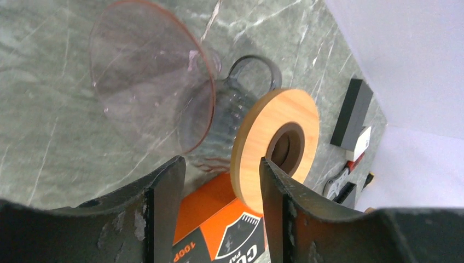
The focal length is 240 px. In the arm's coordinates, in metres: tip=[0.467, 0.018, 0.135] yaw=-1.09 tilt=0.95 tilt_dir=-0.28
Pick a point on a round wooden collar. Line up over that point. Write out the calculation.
Round wooden collar: pixel (277, 135)
Where the gripper would land: (141, 127)
Offset right in the image ≈ 0.073 m
Offset up in the image ≈ 0.000 m
Image right, in the arm's axes = (cos(yaw), sin(yaw)) = (cos(-1.09), sin(-1.09)) = (0.462, -0.887)
Image up, in the arm's axes = (-sin(yaw), cos(yaw)) = (0.887, 0.462)
Move = offset right · image right + offset up · image up = 0.073 · (0.462, -0.887) + 0.000 · (0.887, 0.462) = (0.034, -0.065) m
New position = tip + move = (0.467, 0.018) + (0.034, -0.065) = (0.501, -0.047) m
Length of the move = √(0.034² + (-0.065)²) = 0.073 m
Lined up before moving (within 0.02 m)? 0.073 ≥ 0.02, so no
